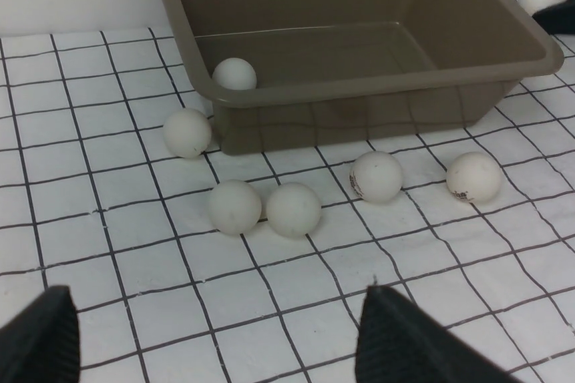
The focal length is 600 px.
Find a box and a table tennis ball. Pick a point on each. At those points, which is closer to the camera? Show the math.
Box: pixel (389, 43), depth ≈ 63.8 cm
Table tennis ball: pixel (378, 170), depth ≈ 46.1 cm
Comparison: 46.1 < 63.8
Closer to the camera: table tennis ball
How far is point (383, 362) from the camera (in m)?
0.104
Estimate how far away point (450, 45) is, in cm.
59.4
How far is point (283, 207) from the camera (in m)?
0.436
